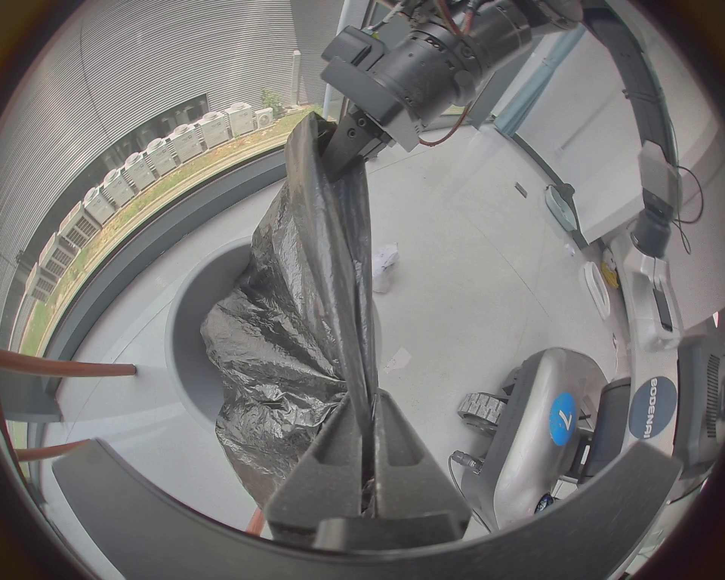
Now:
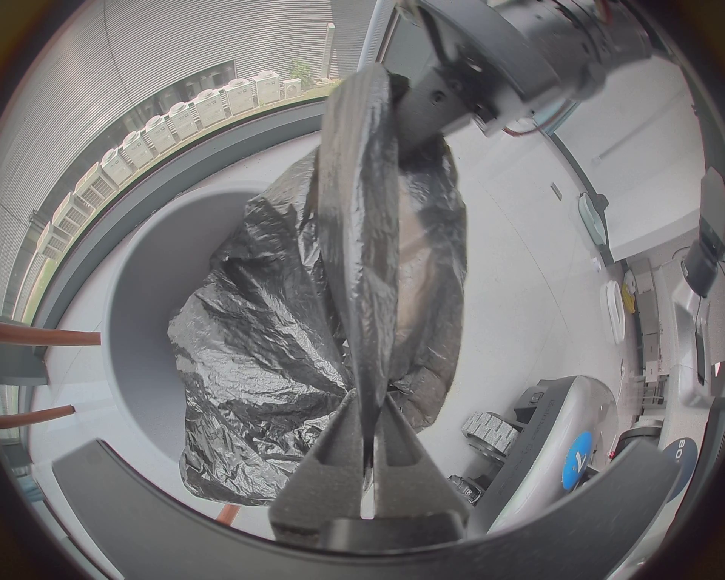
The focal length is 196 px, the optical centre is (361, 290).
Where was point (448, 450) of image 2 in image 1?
[449, 432]
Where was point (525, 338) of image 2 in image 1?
[504, 326]
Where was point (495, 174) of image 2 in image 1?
[460, 186]
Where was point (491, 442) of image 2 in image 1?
[483, 416]
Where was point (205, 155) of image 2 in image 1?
[206, 200]
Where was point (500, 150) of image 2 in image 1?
[463, 162]
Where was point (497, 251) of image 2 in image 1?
[466, 255]
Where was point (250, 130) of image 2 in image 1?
[243, 175]
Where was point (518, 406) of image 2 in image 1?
[506, 385]
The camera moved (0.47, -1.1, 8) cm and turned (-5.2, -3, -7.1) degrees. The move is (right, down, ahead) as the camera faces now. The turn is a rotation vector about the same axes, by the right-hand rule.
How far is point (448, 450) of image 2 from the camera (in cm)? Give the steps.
Same point in image 1: (449, 432)
Lens distortion: too large to triangulate
Estimated depth ≈ 34.3 cm
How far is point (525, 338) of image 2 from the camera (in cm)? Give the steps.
Same point in image 1: (504, 326)
Lens distortion: too large to triangulate
Estimated depth ≈ 46.2 cm
